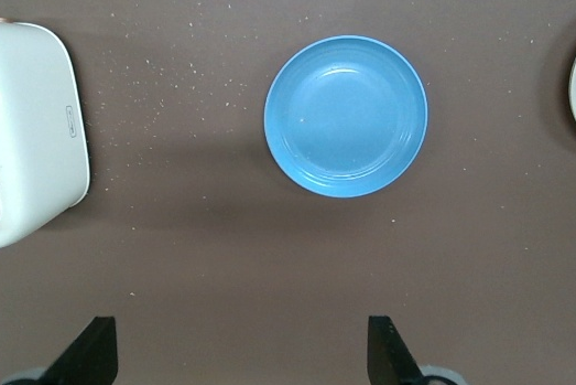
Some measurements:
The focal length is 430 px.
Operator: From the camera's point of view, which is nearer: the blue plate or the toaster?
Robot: Of the blue plate and the toaster, the one in front from the camera's view is the toaster.
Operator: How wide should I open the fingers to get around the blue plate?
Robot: For the blue plate, the width is 197 mm.
